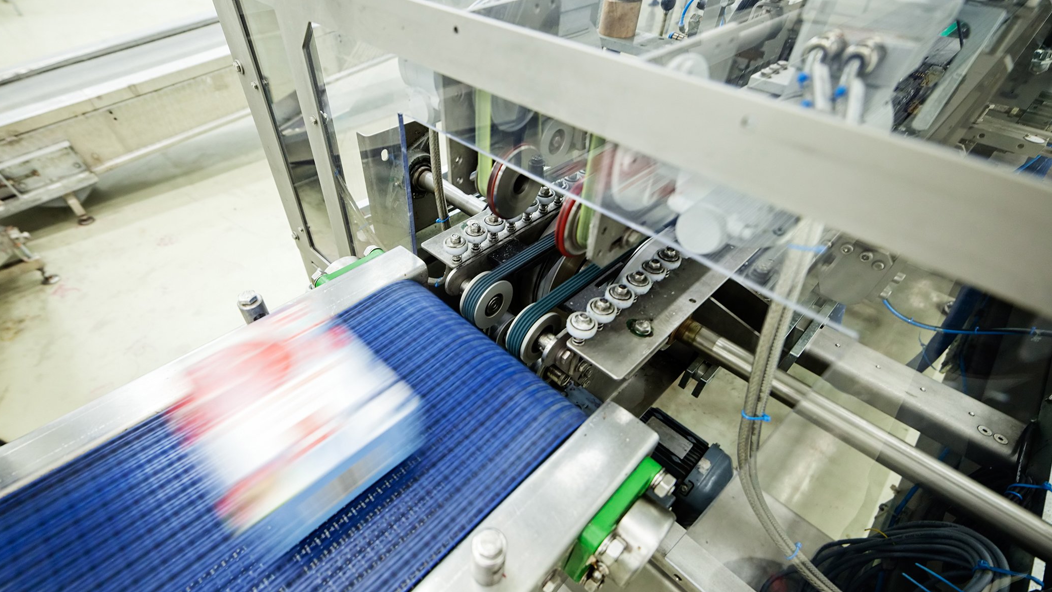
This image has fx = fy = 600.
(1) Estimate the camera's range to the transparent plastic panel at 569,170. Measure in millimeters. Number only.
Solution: 741
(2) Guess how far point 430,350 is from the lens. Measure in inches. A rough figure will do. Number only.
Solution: 30
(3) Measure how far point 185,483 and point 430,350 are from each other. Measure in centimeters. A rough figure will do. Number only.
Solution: 30
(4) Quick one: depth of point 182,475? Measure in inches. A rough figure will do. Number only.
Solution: 25
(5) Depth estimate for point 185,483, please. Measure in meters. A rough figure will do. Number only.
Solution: 0.64
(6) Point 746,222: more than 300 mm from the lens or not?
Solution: yep
